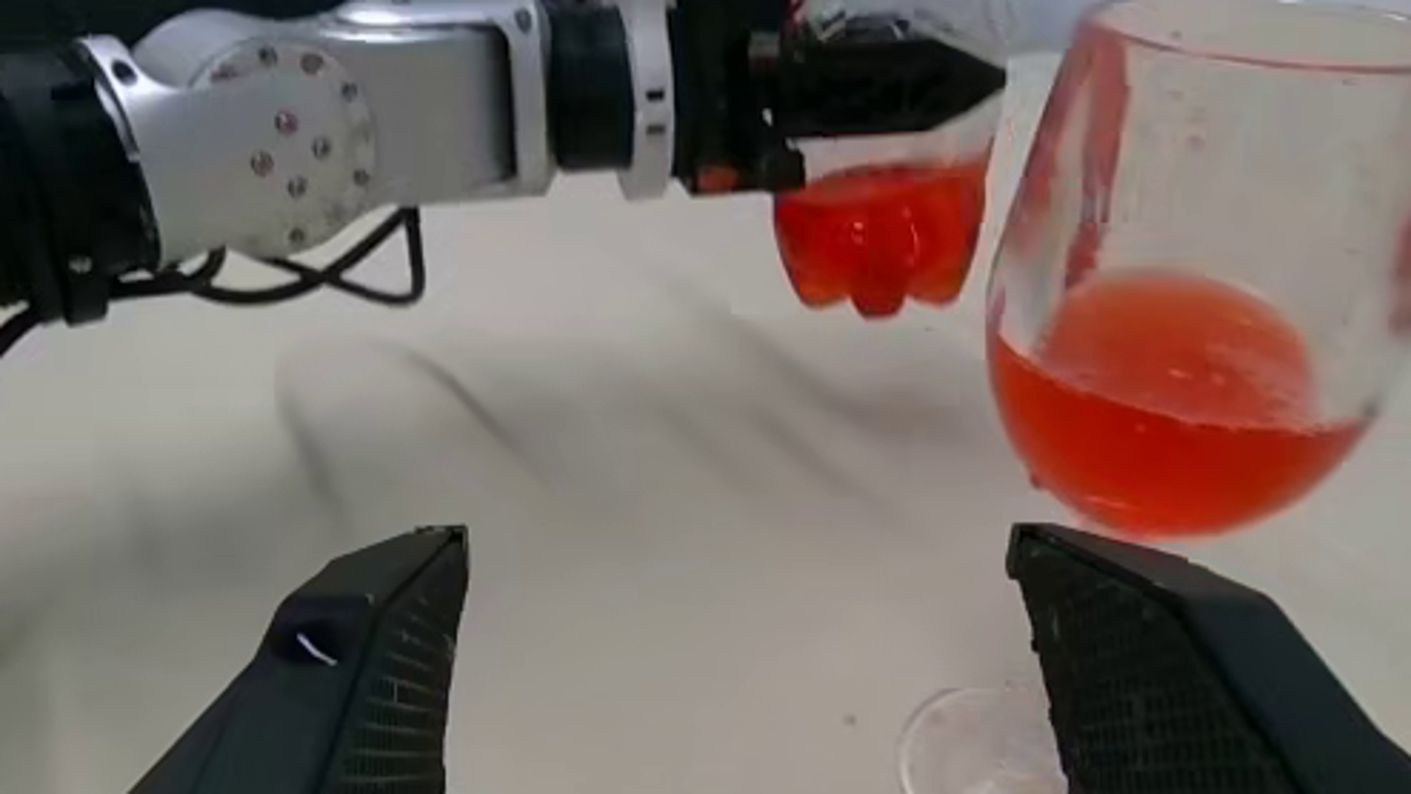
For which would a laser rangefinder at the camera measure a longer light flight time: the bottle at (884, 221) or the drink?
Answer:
the bottle
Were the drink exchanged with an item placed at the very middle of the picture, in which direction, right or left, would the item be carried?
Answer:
right
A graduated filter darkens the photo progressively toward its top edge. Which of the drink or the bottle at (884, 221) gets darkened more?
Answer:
the bottle
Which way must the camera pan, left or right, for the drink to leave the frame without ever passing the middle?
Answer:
left
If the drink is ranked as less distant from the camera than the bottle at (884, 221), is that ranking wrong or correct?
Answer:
correct
